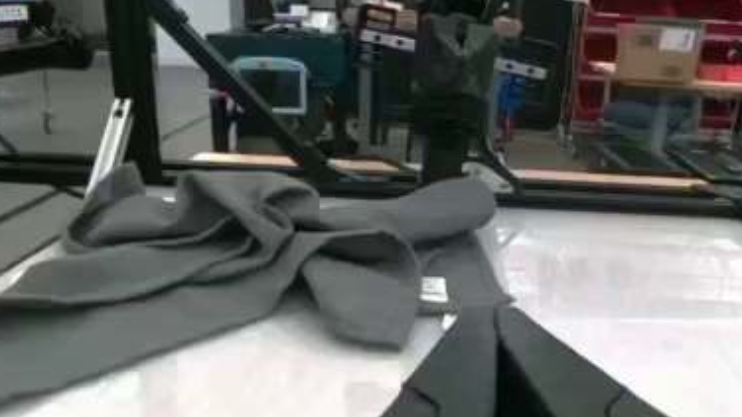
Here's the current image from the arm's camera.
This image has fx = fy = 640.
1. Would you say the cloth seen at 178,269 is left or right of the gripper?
left
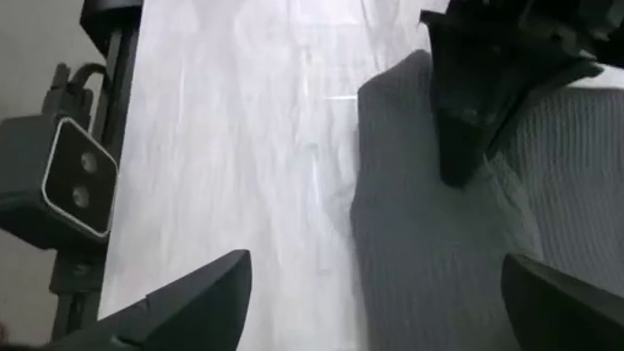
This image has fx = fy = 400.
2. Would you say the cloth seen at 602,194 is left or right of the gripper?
right
